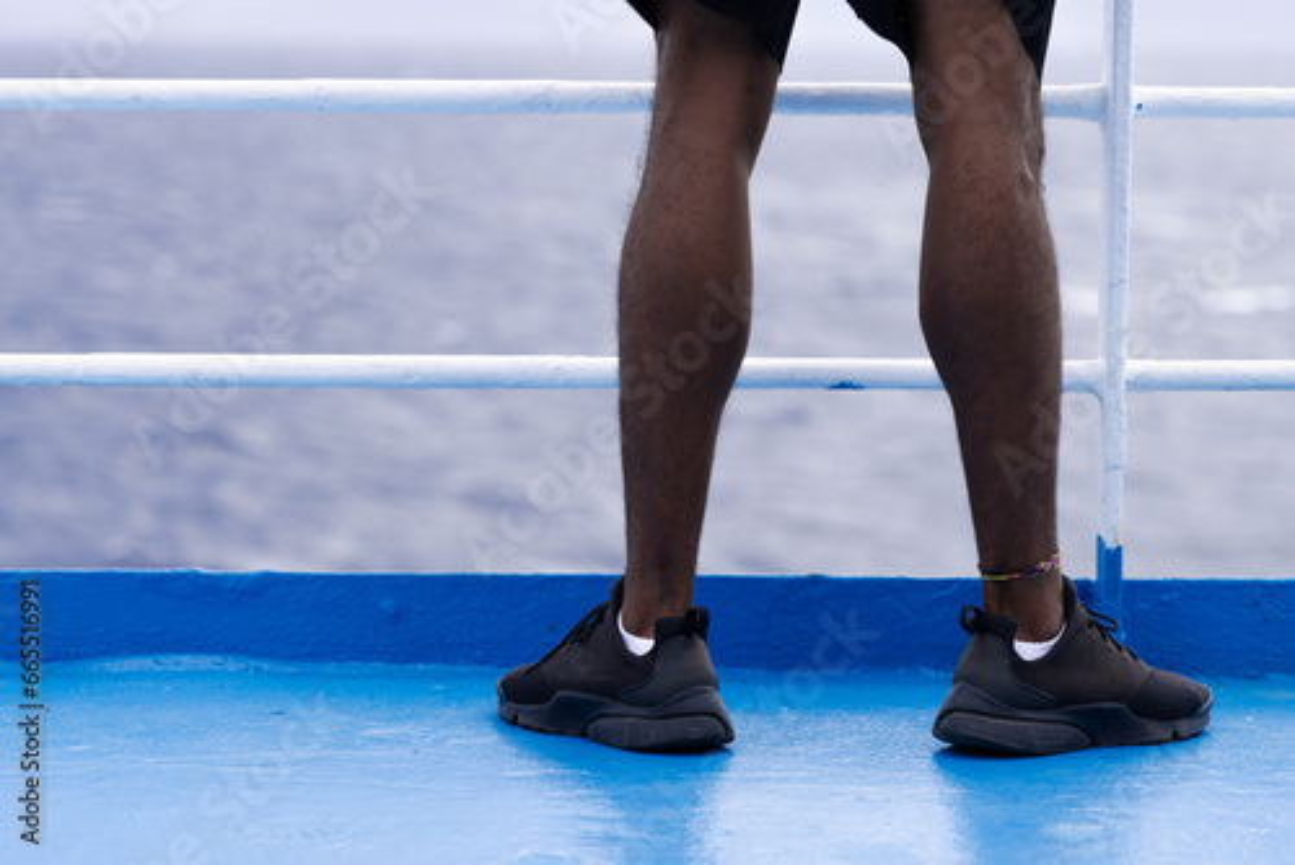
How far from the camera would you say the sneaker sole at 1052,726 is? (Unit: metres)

Approximately 1.95 metres

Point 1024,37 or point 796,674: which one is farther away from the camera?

Point 796,674

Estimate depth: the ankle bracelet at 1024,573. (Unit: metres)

Approximately 1.96 metres

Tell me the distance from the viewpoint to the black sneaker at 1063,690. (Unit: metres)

Approximately 1.96 metres

